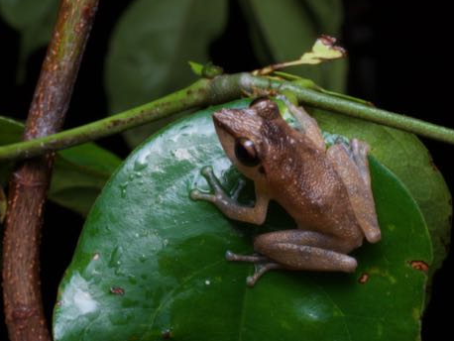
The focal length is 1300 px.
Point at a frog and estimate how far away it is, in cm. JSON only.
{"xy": [295, 188], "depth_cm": 22.6}
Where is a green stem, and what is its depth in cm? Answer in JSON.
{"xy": [101, 126], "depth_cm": 21.4}
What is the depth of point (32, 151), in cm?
21.8
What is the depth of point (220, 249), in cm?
20.8
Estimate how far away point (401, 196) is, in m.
0.209
